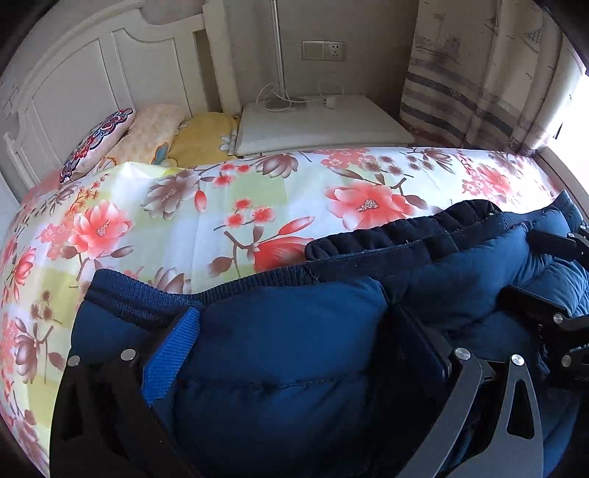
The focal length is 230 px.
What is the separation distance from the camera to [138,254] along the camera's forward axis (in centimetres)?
17.3

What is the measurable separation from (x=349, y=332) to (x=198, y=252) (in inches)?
5.26

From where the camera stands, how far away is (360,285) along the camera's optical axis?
10.2cm

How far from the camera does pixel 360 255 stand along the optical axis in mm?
121

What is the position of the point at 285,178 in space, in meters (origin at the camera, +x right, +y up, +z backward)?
(-0.010, 0.064, -0.218)

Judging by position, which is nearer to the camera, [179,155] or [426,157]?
[426,157]

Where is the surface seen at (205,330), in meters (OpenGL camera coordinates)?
(-0.044, -0.041, -0.098)

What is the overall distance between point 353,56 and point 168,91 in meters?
0.716

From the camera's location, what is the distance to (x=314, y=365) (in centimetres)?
8.5

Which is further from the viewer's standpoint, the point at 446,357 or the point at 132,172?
the point at 132,172

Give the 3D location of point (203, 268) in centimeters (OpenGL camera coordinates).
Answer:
(-7.0, -1.9, -16.2)

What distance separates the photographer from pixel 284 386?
0.260ft

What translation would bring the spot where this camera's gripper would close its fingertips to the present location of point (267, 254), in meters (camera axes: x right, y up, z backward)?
(-0.021, 0.027, -0.037)

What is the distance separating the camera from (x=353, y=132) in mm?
558

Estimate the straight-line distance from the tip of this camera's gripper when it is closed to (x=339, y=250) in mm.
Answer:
41

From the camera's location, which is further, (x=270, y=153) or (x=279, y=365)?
(x=270, y=153)

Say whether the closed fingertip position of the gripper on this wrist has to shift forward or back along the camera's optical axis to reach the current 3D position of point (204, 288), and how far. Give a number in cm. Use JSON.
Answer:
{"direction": "forward", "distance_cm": 2.2}

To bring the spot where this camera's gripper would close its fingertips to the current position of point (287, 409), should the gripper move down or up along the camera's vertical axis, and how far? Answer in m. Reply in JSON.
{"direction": "down", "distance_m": 0.031}

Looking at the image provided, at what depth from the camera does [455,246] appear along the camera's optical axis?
0.122 meters

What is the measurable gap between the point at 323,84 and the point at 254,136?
16.98 inches

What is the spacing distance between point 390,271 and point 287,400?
0.082 m

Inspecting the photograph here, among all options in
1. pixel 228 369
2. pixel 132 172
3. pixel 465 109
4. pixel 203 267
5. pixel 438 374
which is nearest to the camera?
pixel 438 374

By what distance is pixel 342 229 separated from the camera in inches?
7.02

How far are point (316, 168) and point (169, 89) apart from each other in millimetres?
797

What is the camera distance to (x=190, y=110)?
69.9cm

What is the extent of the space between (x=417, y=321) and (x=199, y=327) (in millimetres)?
102

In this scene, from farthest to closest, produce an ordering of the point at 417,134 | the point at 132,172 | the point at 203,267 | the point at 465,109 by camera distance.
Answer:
the point at 417,134 → the point at 465,109 → the point at 132,172 → the point at 203,267
